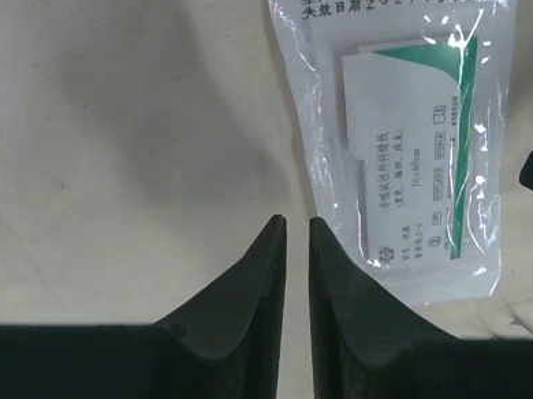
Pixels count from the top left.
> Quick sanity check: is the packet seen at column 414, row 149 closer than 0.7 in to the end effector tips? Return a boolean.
False
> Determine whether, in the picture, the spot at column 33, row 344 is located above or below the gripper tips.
Below
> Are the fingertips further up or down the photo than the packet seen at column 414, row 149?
Down
